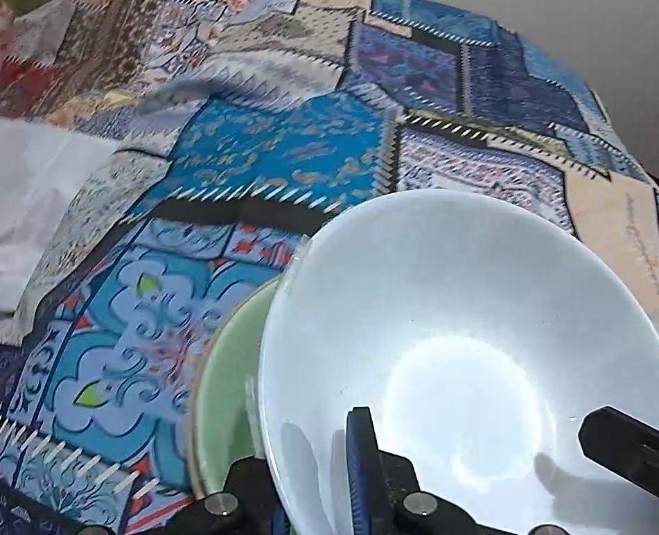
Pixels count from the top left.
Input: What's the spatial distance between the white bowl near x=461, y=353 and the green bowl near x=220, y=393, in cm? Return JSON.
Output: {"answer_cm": 8.8}
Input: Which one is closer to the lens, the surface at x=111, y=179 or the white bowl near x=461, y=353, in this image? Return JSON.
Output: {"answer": "white bowl near x=461, y=353"}
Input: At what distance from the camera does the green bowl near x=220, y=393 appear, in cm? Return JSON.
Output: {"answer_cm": 13.7}
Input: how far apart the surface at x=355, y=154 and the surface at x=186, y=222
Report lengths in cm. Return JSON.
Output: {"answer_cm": 14.3}
